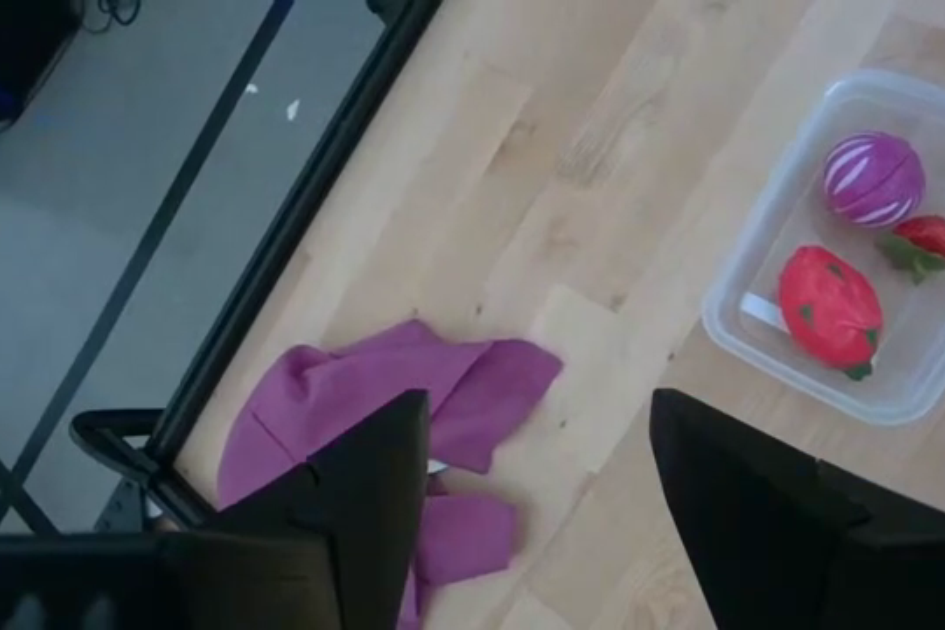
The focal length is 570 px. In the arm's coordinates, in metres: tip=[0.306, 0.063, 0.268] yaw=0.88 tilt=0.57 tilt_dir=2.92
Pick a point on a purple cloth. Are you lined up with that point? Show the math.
Purple cloth: pixel (485, 378)
Where the gripper would land: (630, 412)
Error right in the picture: about -0.095 m
Error up in the picture: about 0.024 m
Picture right, in the arm's axes = (cos(yaw), sin(yaw)) = (cos(0.88), sin(0.88)) = (0.637, 0.771)
Picture up, in the arm's axes = (-sin(yaw), cos(yaw)) = (-0.771, 0.637)
Move = error right * picture right + error up * picture up = -0.095 * (0.637, 0.771) + 0.024 * (-0.771, 0.637) = (-0.079, -0.058) m
Goal = tip + move = (0.306, 0.063) + (-0.079, -0.058) = (0.227, 0.005) m
Length of the move = sqrt((-0.079)^2 + (-0.058)^2) = 0.098 m
Lined up (within 0.02 m)? 0.098 >= 0.02, so no
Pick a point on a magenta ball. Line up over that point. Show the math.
Magenta ball: pixel (875, 168)
Where the gripper would land: (630, 412)
Error right in the picture: about 0.139 m
Error up in the picture: about 0.130 m
Picture right, in the arm's axes = (cos(yaw), sin(yaw)) = (cos(0.88), sin(0.88)) = (0.637, 0.771)
Picture up, in the arm's axes = (-sin(yaw), cos(yaw)) = (-0.771, 0.637)
Move = error right * picture right + error up * picture up = 0.139 * (0.637, 0.771) + 0.130 * (-0.771, 0.637) = (-0.012, 0.190) m
Goal = tip + move = (0.306, 0.063) + (-0.012, 0.190) = (0.294, 0.253) m
Length of the move = sqrt((-0.012)^2 + 0.190^2) = 0.190 m
Lined up to begin with (within 0.02 m)? 0.190 >= 0.02, so no
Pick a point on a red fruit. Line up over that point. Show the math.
Red fruit: pixel (828, 296)
Where the gripper would land: (630, 412)
Error right in the picture: about 0.109 m
Error up in the picture: about 0.061 m
Picture right, in the arm's axes = (cos(yaw), sin(yaw)) = (cos(0.88), sin(0.88)) = (0.637, 0.771)
Picture up, in the arm's axes = (-sin(yaw), cos(yaw)) = (-0.771, 0.637)
Move = error right * picture right + error up * picture up = 0.109 * (0.637, 0.771) + 0.061 * (-0.771, 0.637) = (0.022, 0.123) m
Goal = tip + move = (0.306, 0.063) + (0.022, 0.123) = (0.328, 0.186) m
Length of the move = sqrt(0.022^2 + 0.123^2) = 0.125 m
Lined up to begin with (within 0.02 m)? 0.125 >= 0.02, so no
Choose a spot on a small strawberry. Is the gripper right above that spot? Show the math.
Small strawberry: pixel (921, 244)
Where the gripper would land: (630, 412)
Error right in the picture: about 0.163 m
Error up in the picture: about 0.091 m
Picture right, in the arm's axes = (cos(yaw), sin(yaw)) = (cos(0.88), sin(0.88)) = (0.637, 0.771)
Picture up, in the arm's axes = (-sin(yaw), cos(yaw)) = (-0.771, 0.637)
Move = error right * picture right + error up * picture up = 0.163 * (0.637, 0.771) + 0.091 * (-0.771, 0.637) = (0.034, 0.184) m
Goal = tip + move = (0.306, 0.063) + (0.034, 0.184) = (0.340, 0.247) m
Length of the move = sqrt(0.034^2 + 0.184^2) = 0.187 m
Lined up (within 0.02 m)? 0.187 >= 0.02, so no
